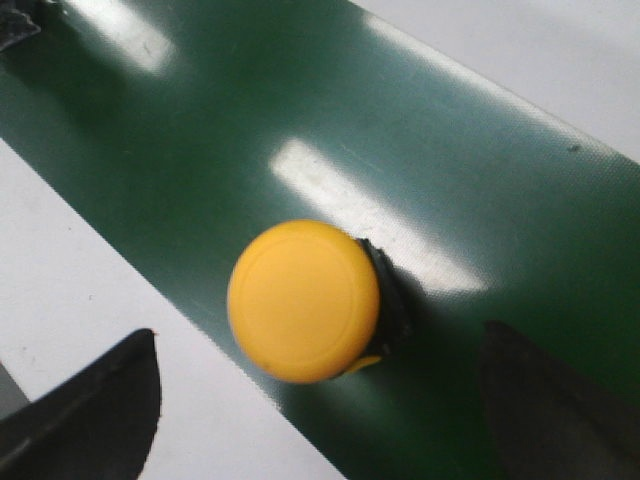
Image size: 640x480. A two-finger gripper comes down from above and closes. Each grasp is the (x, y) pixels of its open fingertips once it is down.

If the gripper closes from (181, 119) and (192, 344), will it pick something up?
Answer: No

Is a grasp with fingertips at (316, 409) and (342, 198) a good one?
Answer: Yes

